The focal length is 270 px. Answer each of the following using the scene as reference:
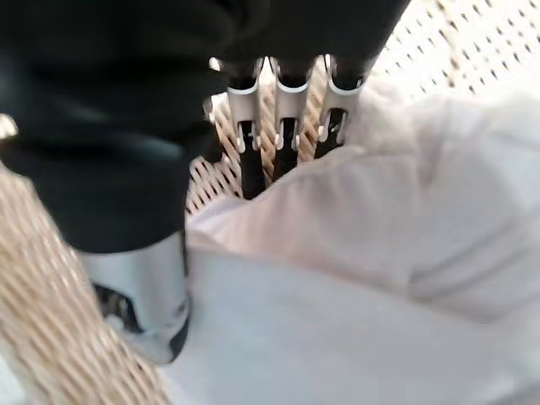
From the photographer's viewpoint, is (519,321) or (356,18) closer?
(356,18)

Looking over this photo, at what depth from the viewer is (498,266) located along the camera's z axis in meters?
0.13

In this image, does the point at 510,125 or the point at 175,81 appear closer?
the point at 175,81

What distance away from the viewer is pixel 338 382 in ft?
0.39

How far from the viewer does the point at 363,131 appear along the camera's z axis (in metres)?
0.17

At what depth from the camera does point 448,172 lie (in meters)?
0.15

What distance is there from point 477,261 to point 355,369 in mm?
84

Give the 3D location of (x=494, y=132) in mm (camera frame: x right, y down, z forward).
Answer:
(128, -45, 144)

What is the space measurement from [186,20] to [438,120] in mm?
148

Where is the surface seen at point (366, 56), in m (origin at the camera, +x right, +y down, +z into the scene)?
(0.043, -0.062, 0.105)

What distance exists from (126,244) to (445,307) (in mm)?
150

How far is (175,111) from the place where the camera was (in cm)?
6.7

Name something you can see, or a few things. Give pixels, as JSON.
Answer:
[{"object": "cloth", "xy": [354, 279]}]

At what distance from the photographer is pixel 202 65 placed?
0.227 feet

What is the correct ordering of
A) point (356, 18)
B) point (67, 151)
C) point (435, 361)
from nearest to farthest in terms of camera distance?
point (67, 151), point (356, 18), point (435, 361)

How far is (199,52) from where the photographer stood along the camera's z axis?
67 mm

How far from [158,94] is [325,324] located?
112 mm

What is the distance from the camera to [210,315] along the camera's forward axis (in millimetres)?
110
